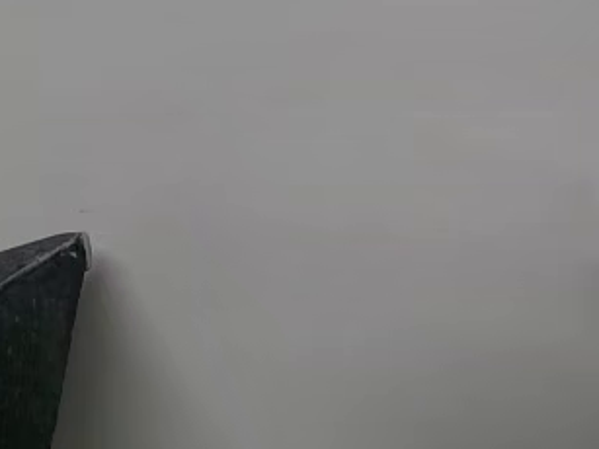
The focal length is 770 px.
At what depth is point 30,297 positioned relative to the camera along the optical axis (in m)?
0.082

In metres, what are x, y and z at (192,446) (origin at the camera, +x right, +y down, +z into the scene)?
(-0.013, 0.026, 0.093)

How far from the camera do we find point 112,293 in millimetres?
104

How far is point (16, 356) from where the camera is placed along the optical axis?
7.8 centimetres

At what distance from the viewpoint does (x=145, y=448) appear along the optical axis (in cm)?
9.4

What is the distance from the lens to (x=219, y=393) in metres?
0.097

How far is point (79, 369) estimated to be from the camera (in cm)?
10.0

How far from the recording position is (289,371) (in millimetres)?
102

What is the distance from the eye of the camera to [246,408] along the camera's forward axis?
9.7 centimetres

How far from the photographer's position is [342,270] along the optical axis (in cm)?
10.8
